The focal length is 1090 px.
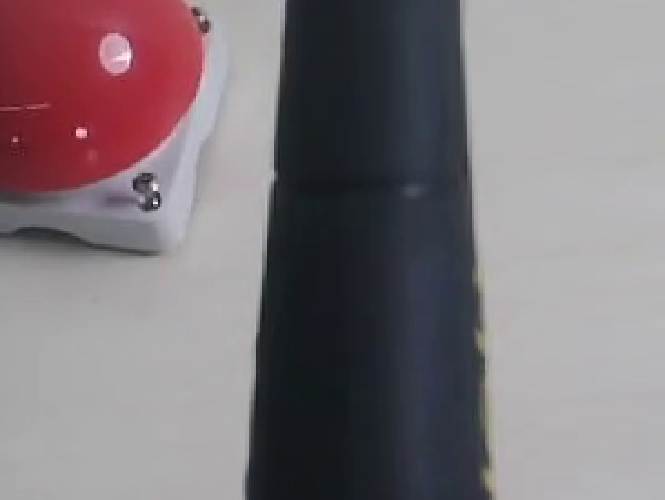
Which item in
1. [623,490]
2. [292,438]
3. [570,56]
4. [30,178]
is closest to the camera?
[292,438]

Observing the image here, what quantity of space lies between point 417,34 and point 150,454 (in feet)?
0.79

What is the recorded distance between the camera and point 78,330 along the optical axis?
0.34m

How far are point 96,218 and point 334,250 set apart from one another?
257 millimetres

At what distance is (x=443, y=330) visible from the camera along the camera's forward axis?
8.9 cm

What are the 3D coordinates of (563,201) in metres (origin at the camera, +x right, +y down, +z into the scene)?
(0.075, -0.016, 0.353)

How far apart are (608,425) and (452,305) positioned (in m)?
0.24

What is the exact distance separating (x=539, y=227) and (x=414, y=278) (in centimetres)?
26.6

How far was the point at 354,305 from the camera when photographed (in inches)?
3.45

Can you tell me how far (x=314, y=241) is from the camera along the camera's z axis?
0.09 meters

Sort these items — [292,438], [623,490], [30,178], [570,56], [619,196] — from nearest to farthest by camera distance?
[292,438], [623,490], [30,178], [619,196], [570,56]

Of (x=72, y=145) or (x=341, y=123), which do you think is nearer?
(x=341, y=123)

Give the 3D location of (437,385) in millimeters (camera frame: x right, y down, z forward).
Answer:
(8, 11, 86)

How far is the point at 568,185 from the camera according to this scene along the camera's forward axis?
0.36m

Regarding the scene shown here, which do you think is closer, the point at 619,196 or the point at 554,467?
the point at 554,467

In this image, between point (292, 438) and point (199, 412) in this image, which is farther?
point (199, 412)

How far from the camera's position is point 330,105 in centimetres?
9.6

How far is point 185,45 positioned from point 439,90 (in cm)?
24.7

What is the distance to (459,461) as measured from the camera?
85mm

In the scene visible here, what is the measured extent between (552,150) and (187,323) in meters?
0.13

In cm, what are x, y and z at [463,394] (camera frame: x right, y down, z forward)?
(1.1, 1.2, 8.8)

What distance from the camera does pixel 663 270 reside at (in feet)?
1.11

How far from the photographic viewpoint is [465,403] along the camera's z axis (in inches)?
3.47
